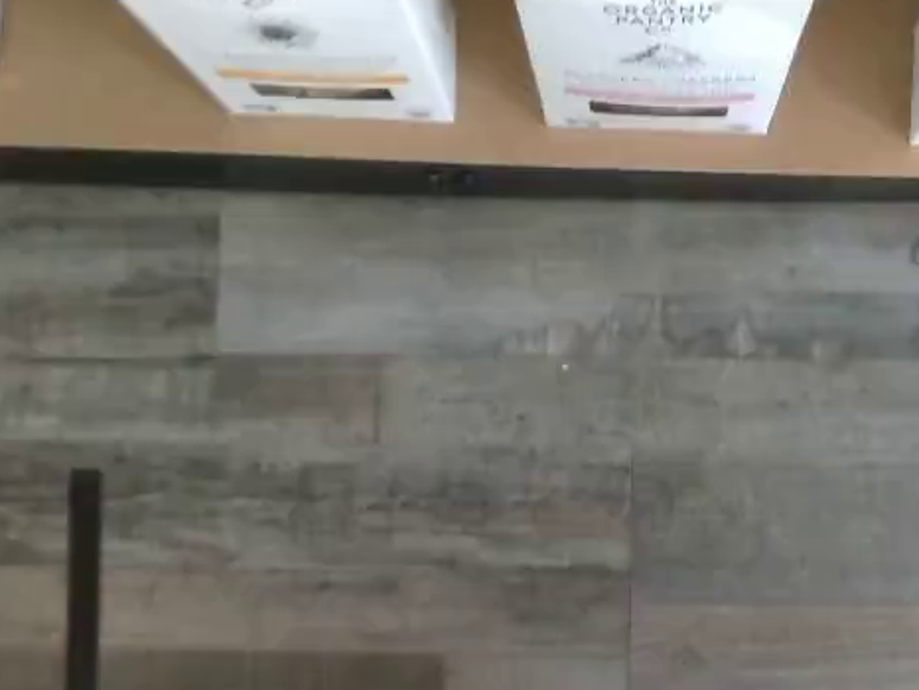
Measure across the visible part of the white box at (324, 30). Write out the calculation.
Actual size ≈ 14.3 cm
Edges: (150, 30), (452, 30)
Size in the image = 452 − 150 = 302 px
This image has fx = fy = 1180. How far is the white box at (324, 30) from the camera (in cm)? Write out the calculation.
Distance from the camera = focal length × actual size ÷ size in the image = 1180 × 14.3 ÷ 302 = 55.9 cm
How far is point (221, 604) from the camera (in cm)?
69.2
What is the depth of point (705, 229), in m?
0.713
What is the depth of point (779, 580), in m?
0.692
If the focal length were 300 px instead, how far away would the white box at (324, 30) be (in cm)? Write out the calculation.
Distance from the camera = focal length × actual size ÷ size in the image = 300 × 14.3 ÷ 302 = 14.2 cm
